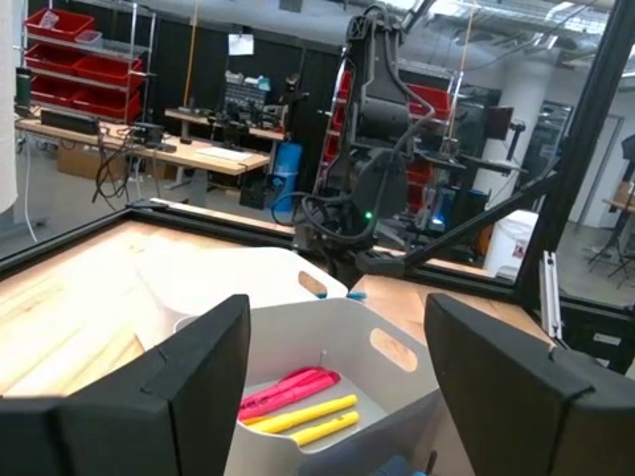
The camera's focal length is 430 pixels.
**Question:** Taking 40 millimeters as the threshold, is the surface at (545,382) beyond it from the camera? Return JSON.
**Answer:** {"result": true}

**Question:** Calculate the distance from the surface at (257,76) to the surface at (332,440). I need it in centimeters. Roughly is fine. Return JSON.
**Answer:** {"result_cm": 463}

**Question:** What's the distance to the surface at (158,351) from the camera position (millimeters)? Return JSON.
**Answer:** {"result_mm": 72}

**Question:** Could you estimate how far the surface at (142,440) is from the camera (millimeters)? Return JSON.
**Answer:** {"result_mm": 49}

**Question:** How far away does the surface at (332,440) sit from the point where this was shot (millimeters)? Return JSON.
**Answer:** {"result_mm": 346}

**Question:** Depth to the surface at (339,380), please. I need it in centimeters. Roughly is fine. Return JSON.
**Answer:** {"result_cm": 42}

